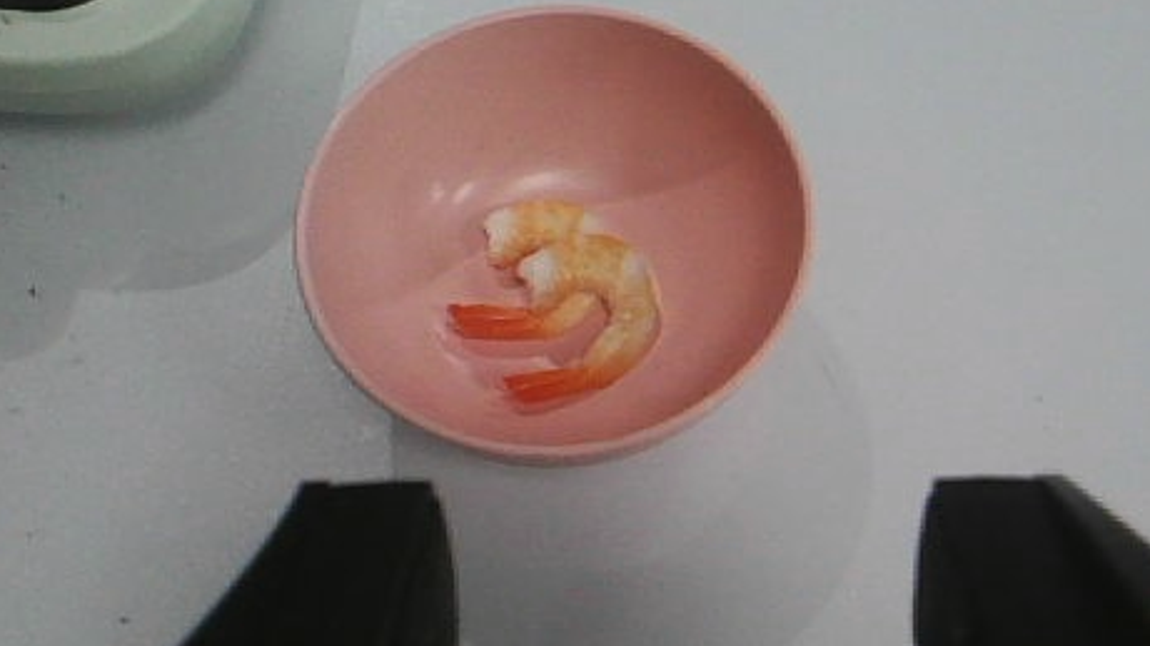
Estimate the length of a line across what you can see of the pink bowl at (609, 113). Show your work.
Real size ~ 13.2 cm
Edge pixels: (334, 120), (771, 339)
Apparent size = sqrt((771 - 334)**2 + (339 - 120)**2) = 489 px
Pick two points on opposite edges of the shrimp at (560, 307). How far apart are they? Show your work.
Real size ~ 4.4 cm
Edge pixels: (526, 256), (610, 383)
Apparent size = sqrt((610 - 526)**2 + (383 - 256)**2) = 152 px
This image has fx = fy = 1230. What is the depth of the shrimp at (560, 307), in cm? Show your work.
Depth = focal length * real size / apparent size = 1230 * 4.4 / 152 = 35.6 cm
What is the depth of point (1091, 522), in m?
0.10
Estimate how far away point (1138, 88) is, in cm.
41.7
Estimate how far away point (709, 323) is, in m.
0.35
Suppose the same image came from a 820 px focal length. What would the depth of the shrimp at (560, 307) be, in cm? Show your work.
Depth = focal length * real size / apparent size = 820 * 4.4 / 152 = 23.7 cm
